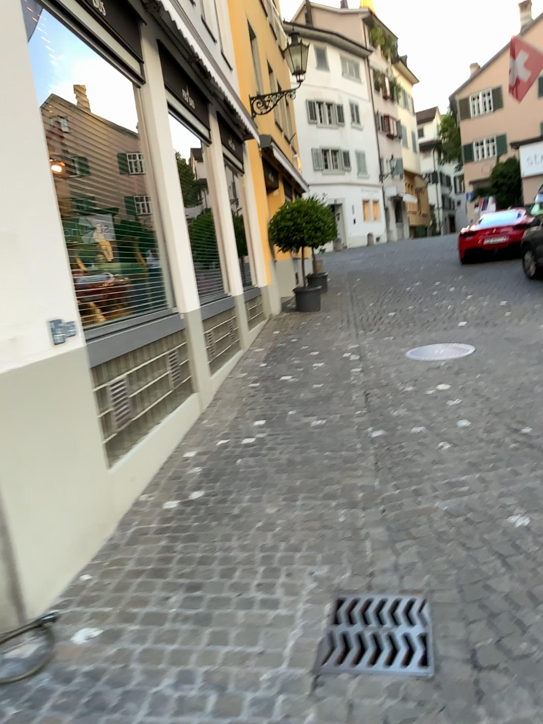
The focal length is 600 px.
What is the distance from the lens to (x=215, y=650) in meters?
2.16

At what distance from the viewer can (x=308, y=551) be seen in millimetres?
2836

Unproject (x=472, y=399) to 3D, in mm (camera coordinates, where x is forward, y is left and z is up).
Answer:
(4773, -1606, -355)

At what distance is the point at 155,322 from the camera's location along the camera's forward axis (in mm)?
4531

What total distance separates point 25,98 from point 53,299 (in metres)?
0.94

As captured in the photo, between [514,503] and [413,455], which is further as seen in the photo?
[413,455]

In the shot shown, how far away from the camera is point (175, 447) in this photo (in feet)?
14.9

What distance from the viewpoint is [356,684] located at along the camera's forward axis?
1.95 metres

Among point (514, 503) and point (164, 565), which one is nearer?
point (164, 565)

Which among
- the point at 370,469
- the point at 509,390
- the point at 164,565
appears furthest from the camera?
the point at 509,390

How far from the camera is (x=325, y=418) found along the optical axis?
15.8 ft

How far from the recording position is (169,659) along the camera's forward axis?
213 centimetres

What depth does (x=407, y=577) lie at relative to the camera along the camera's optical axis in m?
2.54

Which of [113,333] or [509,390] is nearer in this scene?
[113,333]

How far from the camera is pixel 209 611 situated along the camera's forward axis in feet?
7.89

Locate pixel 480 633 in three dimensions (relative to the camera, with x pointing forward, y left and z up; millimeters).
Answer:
(2109, -740, -981)

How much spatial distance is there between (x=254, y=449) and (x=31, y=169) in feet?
7.84

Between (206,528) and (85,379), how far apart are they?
101 centimetres

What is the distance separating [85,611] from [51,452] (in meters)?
0.69

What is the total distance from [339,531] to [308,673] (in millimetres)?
1026

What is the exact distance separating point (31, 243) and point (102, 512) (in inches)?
55.7

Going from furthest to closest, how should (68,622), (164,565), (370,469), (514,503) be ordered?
(370,469) → (514,503) → (164,565) → (68,622)

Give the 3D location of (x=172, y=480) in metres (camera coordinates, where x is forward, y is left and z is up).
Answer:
(3.89, 0.63, -0.82)
